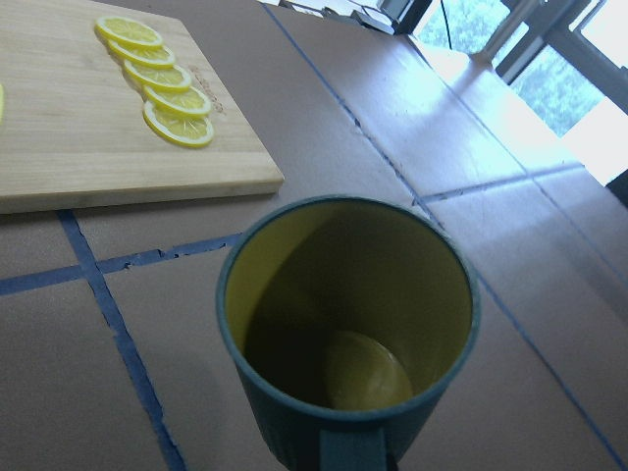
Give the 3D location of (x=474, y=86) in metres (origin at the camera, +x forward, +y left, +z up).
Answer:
(1.062, -0.372, 0.352)

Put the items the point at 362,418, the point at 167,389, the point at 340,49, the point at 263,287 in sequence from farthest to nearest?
1. the point at 340,49
2. the point at 167,389
3. the point at 263,287
4. the point at 362,418

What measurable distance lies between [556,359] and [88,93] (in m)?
0.524

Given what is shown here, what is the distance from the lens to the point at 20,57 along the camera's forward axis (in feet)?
1.111

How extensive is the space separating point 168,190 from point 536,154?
34.22 inches

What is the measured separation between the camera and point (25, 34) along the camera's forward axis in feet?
1.171

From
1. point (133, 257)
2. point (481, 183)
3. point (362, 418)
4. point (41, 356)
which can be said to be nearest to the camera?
point (362, 418)

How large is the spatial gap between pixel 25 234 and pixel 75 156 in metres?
0.066

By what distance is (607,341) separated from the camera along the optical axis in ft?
1.948

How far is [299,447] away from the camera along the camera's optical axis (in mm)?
136

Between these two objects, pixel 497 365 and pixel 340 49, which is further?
pixel 340 49

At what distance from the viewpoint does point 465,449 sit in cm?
34.7

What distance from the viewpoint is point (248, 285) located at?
16.0cm

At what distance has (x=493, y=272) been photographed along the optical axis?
546mm

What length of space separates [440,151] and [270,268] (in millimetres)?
587

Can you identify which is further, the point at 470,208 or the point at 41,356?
the point at 470,208

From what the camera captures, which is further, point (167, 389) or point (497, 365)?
point (497, 365)

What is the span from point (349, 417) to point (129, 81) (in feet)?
1.210

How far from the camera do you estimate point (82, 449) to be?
219mm

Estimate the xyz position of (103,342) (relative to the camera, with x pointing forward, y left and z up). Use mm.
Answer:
(256, 118, -59)

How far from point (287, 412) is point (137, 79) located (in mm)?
356

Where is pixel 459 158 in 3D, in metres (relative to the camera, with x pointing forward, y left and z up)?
(0.721, -0.229, 0.126)

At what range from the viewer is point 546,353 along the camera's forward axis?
49.3 centimetres
